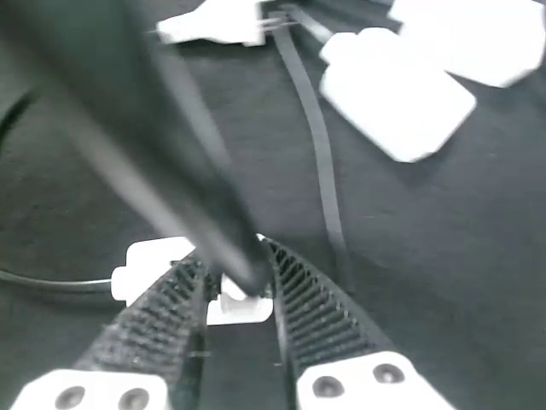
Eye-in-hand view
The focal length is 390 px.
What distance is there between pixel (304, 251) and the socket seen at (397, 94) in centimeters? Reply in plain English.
Just about 7.2 cm.

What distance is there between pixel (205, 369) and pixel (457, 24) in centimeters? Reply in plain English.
Just about 17.3 cm.

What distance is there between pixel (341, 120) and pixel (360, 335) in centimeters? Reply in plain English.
Just about 10.3 cm.

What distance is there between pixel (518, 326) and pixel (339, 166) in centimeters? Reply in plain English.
Just about 9.6 cm.

